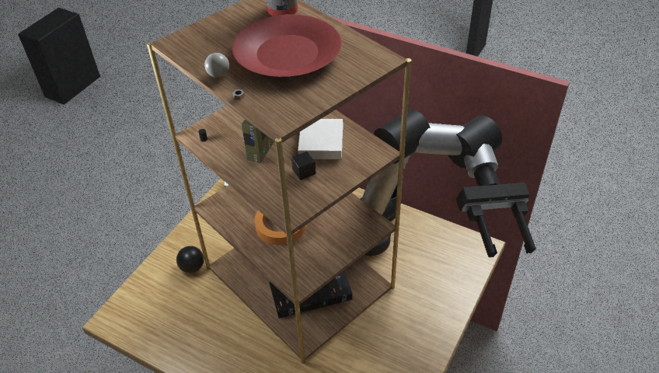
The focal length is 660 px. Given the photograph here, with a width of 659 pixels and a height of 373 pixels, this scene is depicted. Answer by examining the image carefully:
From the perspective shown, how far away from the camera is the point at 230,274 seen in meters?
1.603

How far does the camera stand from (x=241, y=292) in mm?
1566

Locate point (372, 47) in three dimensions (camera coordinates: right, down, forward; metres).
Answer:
(0.074, -0.239, 1.134)

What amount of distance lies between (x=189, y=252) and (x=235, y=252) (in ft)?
0.396

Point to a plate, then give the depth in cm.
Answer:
(287, 45), 113.9 cm

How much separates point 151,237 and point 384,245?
1464 millimetres

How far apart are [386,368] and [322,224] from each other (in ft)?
1.125

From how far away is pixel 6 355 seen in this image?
2417 millimetres

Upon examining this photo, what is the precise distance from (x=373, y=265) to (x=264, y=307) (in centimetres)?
28.8

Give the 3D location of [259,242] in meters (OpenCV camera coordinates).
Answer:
(-0.147, 0.119, 1.393)

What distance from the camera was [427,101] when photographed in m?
1.873

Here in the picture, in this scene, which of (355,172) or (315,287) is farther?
(315,287)

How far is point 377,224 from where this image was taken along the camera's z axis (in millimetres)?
1420

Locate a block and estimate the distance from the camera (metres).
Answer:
[303, 165], 1.197 metres

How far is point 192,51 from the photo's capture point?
3.745 feet

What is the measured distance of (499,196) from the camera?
1.274 meters

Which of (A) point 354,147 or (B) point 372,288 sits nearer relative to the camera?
(A) point 354,147

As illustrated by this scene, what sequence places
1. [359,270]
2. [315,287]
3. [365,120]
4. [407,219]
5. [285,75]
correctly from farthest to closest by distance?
[365,120]
[407,219]
[359,270]
[315,287]
[285,75]

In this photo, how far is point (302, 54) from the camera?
112.0 cm

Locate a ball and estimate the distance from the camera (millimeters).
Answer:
(190, 259), 1578 millimeters
